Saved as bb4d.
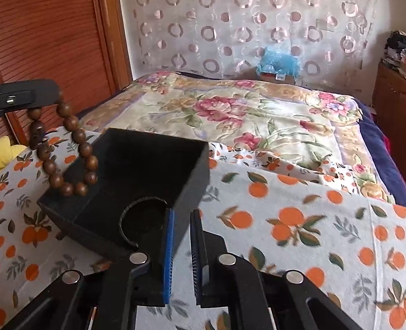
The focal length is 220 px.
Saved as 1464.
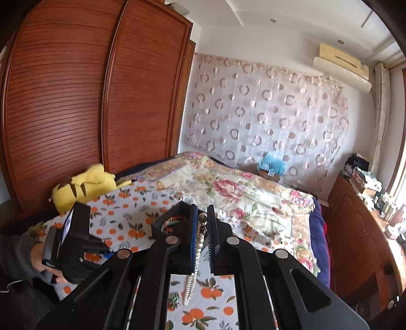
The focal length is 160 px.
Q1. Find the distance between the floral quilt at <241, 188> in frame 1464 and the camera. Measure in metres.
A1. 1.290

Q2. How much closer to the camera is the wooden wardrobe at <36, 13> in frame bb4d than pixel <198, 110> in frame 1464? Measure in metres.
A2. 1.713

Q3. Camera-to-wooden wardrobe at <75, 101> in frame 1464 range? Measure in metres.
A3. 0.607

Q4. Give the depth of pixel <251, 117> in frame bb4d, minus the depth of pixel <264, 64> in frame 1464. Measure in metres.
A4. -0.669

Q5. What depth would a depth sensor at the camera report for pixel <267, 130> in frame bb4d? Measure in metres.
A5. 0.857

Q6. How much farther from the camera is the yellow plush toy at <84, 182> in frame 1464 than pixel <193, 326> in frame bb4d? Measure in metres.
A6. 0.492

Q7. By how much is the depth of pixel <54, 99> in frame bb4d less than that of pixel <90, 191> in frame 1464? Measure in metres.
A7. 0.512

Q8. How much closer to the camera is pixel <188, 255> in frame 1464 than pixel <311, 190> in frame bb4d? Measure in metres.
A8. 0.155

